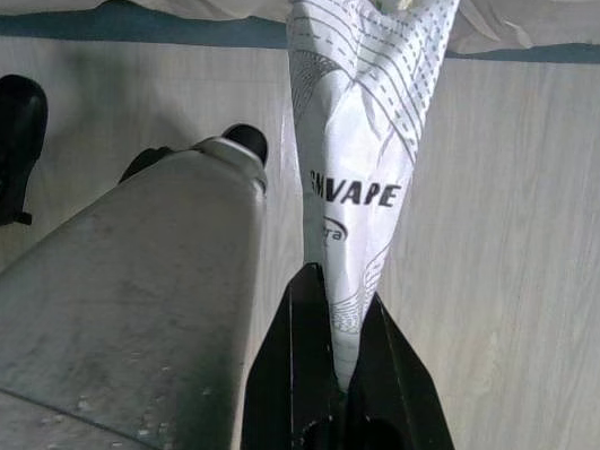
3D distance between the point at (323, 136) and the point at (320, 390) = 37 millimeters
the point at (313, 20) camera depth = 71 millimeters
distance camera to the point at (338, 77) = 68 millimeters
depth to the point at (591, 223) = 709 millimeters
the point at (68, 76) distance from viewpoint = 572 millimeters
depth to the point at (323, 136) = 67 millimeters
